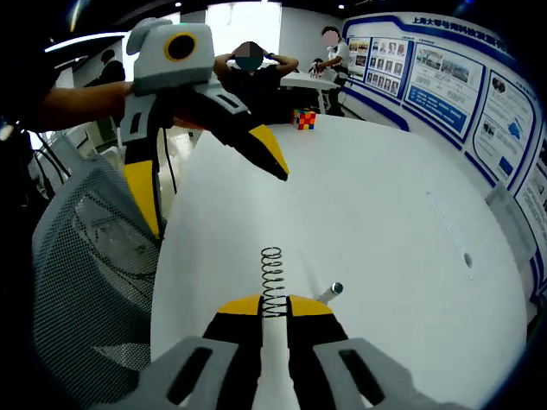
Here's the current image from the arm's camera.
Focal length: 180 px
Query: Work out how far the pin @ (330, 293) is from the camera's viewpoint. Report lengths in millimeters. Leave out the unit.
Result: 151
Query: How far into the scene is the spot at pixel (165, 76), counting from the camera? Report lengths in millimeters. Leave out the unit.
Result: 106
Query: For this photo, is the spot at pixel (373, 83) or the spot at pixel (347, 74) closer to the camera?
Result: spot at pixel (347, 74)
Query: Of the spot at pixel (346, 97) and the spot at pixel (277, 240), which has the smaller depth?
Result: spot at pixel (277, 240)
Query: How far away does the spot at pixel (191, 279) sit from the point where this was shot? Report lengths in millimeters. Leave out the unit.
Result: 200
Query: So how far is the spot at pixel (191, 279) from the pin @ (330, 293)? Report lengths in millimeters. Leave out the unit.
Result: 166
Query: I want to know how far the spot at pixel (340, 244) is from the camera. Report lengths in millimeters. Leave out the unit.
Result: 248
